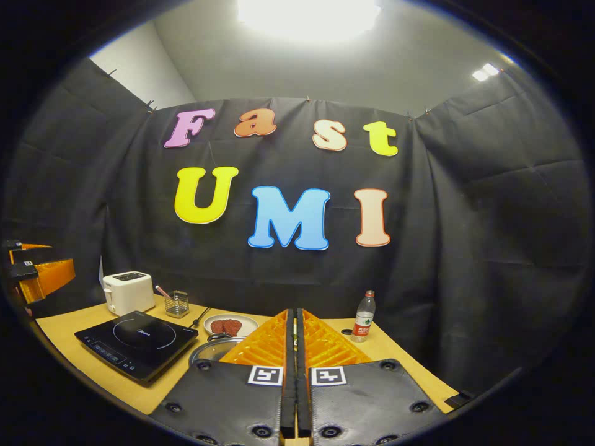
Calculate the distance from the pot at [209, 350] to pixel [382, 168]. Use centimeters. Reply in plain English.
Roughly 112.1 cm in a straight line.

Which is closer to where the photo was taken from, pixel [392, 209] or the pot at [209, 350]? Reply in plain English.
the pot at [209, 350]

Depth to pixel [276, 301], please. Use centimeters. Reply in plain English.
82.1 cm or so.

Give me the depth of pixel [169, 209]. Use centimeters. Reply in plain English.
85.9 cm, roughly.

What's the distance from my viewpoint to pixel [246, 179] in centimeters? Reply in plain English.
I'd say 91.4 cm.

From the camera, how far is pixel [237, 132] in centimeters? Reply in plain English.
It's about 98.4 cm away.

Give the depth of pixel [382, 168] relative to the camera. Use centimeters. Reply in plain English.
About 94.8 cm.

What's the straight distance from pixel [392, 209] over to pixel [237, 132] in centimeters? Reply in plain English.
Approximately 95.4 cm.

